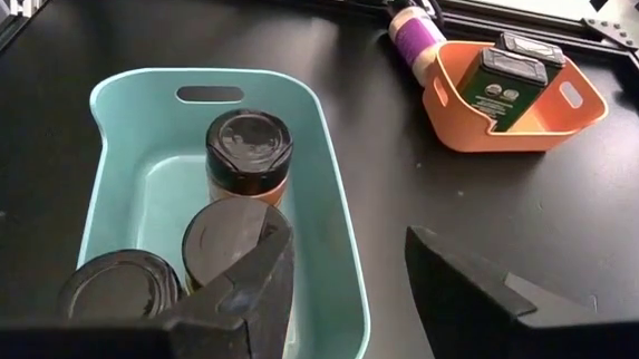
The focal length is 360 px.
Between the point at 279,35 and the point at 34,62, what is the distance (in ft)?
0.795

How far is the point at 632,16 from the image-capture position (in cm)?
273.6

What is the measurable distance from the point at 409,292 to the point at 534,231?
0.137m

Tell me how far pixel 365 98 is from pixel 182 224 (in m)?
0.222

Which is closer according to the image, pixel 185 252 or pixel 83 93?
pixel 185 252

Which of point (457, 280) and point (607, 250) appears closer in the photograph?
point (457, 280)

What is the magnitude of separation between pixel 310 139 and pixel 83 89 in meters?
0.223

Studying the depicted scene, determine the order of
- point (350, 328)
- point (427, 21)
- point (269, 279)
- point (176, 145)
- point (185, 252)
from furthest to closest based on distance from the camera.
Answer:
point (427, 21)
point (176, 145)
point (350, 328)
point (185, 252)
point (269, 279)

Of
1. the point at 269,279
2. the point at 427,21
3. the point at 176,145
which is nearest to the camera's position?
the point at 269,279

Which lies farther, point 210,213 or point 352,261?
point 352,261

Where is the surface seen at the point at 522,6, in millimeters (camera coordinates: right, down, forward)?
(295, -252, 534)

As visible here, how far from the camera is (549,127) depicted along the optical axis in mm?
384

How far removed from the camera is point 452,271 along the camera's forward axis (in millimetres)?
77

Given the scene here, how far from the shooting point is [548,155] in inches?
14.85

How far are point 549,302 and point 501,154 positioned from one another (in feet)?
1.111

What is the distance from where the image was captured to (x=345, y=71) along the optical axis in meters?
0.399

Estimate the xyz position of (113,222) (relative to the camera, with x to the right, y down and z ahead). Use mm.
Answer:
(-126, 26, 217)

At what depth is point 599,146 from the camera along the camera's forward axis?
399mm

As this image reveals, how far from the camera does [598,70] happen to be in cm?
48.9

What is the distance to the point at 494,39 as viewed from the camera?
0.489 metres

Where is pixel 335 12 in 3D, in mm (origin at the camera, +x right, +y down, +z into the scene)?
(20, -211, 462)

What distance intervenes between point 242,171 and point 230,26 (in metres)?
0.303

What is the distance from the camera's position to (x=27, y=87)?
0.313 meters
